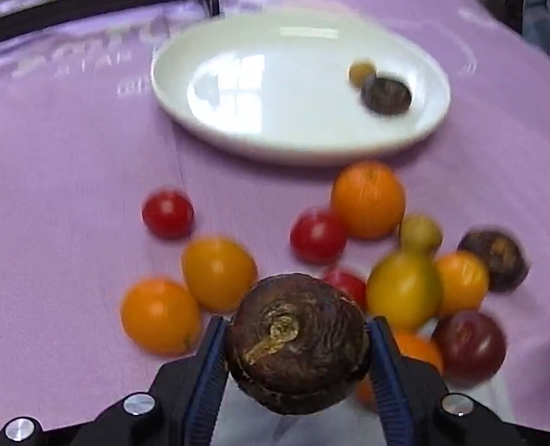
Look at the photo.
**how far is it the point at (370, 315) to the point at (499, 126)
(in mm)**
257

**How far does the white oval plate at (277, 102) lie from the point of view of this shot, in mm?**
333

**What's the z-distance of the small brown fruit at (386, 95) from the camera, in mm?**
315

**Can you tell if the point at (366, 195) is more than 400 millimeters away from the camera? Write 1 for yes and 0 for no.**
0

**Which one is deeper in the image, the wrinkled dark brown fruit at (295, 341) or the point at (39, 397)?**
point at (39, 397)

